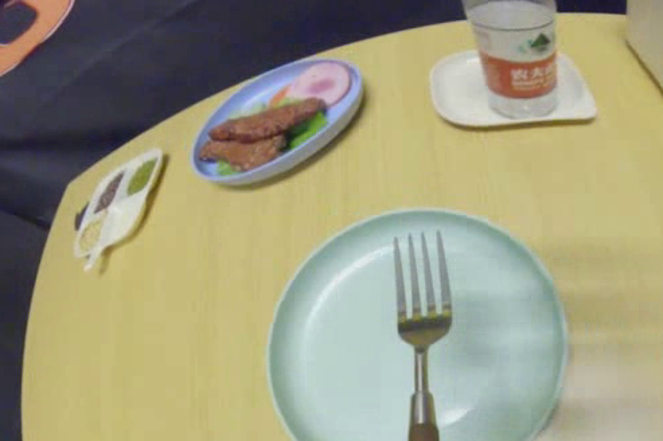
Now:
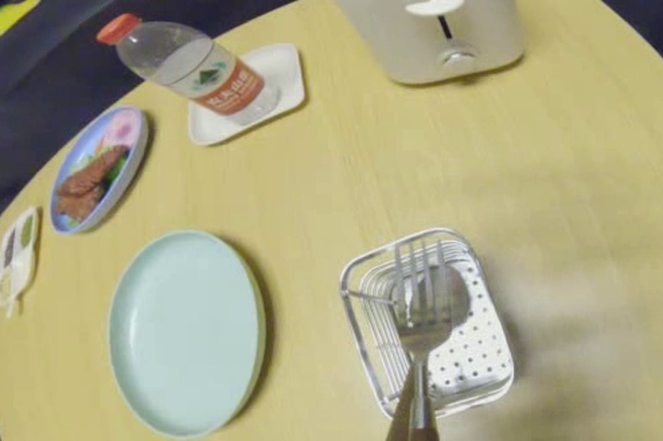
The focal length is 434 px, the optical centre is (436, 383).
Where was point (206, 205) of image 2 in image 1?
[454, 189]
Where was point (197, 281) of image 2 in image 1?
[450, 283]
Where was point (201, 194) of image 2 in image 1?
[445, 176]
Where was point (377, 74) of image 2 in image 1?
out of view
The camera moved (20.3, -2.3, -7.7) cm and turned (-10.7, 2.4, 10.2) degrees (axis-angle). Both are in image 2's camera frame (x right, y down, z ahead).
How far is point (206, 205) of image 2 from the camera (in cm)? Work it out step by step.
Same point in image 1: (454, 189)
Lens distortion: too large to triangulate
Depth ≈ 35.1 cm
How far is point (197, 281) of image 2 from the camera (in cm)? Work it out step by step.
Same point in image 1: (450, 283)
Lens distortion: too large to triangulate
Depth ≈ 35.0 cm
